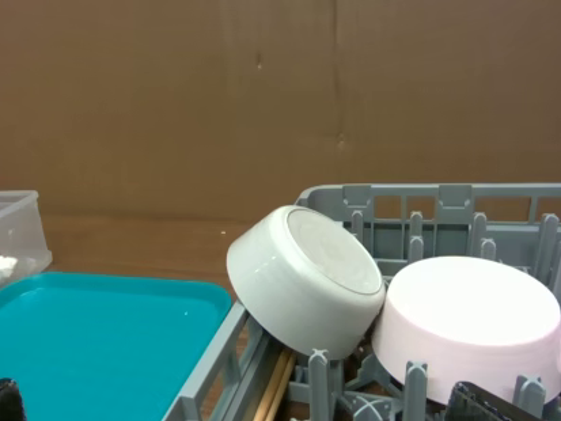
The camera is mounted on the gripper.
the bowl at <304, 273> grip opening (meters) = 0.099
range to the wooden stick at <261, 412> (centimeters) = 29.0
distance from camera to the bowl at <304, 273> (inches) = 10.5
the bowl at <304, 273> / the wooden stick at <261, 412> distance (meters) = 0.099
